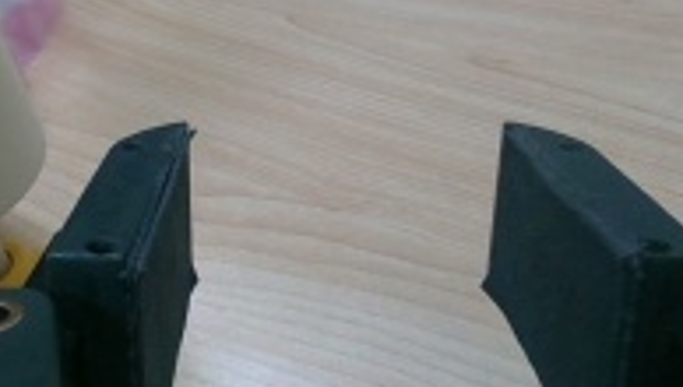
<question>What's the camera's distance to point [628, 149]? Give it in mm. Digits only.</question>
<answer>276</answer>
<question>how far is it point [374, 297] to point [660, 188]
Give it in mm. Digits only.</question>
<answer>103</answer>
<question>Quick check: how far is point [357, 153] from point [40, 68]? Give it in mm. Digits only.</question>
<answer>170</answer>
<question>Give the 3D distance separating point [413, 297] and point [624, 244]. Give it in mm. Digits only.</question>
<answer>174</answer>
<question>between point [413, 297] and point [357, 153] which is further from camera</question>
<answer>point [357, 153]</answer>
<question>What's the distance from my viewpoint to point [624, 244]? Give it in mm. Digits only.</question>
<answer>76</answer>
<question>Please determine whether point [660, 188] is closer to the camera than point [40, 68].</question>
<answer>yes</answer>
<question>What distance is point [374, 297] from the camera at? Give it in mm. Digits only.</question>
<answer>250</answer>
